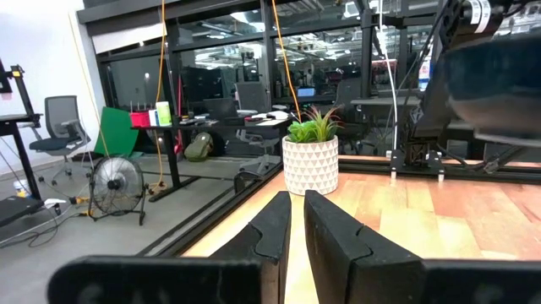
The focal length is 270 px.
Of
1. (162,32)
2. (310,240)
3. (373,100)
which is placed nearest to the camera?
(310,240)

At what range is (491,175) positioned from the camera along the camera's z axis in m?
0.66

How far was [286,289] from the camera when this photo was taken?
363mm

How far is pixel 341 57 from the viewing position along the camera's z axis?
341.8 centimetres

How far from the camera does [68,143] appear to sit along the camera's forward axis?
297.5 cm

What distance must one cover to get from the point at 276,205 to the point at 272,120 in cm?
212.3

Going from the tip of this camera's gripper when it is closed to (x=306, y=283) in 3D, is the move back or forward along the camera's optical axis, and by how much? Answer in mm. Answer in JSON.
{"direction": "forward", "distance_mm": 262}

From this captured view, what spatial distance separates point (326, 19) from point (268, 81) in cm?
104.2

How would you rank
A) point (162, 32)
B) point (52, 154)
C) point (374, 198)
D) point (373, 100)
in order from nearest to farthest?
point (374, 198) < point (373, 100) < point (52, 154) < point (162, 32)

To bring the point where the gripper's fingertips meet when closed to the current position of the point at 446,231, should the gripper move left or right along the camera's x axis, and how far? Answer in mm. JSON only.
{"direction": "right", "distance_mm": 281}

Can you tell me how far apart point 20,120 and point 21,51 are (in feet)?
5.04

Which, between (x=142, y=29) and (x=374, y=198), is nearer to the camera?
(x=374, y=198)

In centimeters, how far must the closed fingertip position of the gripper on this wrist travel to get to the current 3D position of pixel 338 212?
2.7

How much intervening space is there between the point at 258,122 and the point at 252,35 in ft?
5.82

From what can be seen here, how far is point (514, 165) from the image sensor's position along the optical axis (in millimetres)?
705

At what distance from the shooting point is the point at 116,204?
2306mm

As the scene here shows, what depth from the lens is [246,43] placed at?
346.4 cm

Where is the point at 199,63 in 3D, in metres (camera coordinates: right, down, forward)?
(-0.972, -1.201, 3.595)

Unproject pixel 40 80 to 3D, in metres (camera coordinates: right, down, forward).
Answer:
(-2.821, -0.900, 3.281)

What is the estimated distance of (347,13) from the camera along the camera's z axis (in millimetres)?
3307

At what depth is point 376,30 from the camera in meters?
1.15

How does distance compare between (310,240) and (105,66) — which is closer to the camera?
(310,240)

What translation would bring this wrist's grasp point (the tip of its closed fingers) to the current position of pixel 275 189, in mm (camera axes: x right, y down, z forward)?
(-4, 68, 575)

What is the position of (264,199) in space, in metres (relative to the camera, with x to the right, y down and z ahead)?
(-0.020, 0.103, 0.632)

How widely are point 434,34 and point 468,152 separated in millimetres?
712

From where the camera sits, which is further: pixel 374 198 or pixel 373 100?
pixel 373 100

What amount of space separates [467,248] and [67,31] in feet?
15.05
